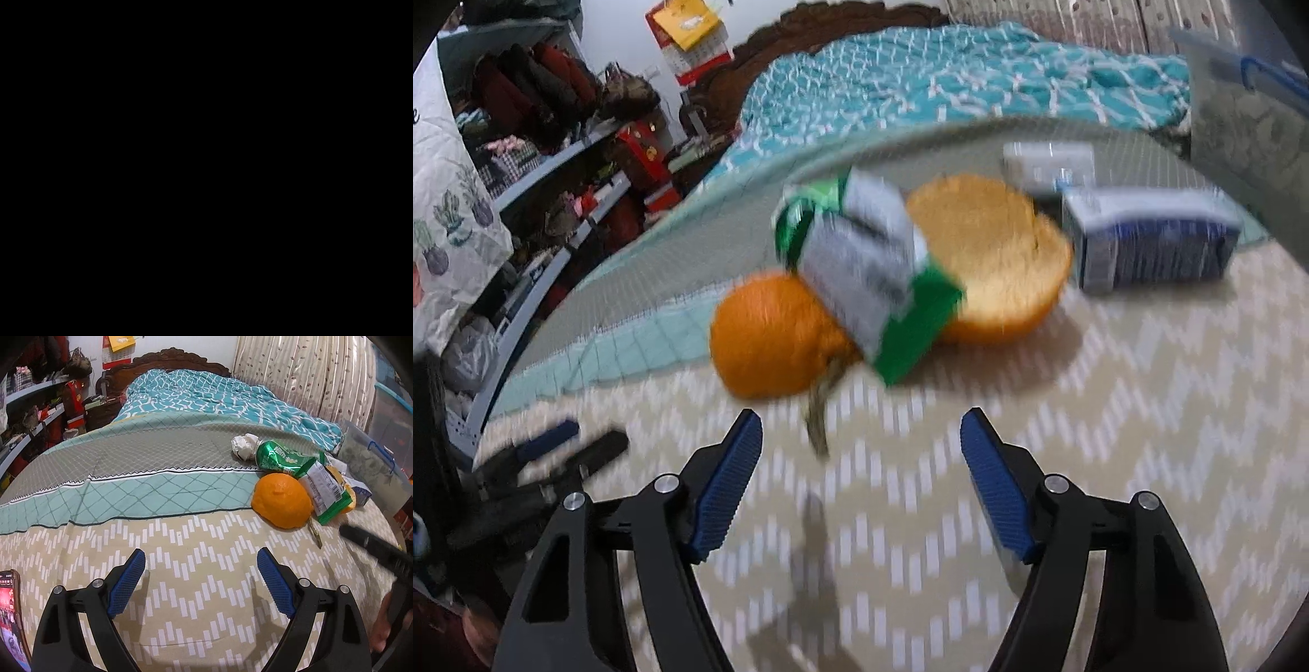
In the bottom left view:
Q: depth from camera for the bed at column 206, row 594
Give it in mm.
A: Approximately 121 mm.
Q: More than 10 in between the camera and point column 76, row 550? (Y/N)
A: N.
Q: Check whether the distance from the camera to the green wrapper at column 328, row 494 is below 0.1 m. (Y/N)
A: N.
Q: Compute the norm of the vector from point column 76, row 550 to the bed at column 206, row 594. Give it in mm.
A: Approximately 141 mm.
